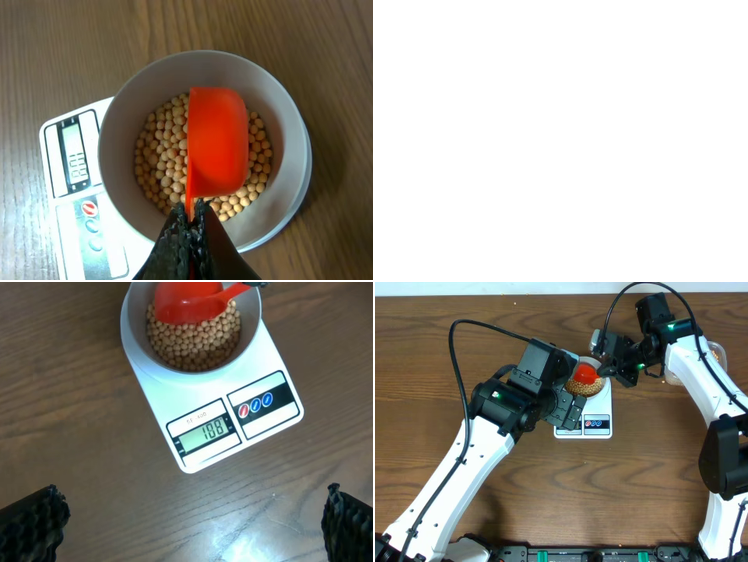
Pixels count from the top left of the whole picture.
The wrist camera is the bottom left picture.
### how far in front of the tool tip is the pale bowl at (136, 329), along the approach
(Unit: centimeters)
18.7

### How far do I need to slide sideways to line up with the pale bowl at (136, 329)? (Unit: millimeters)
56 to the left

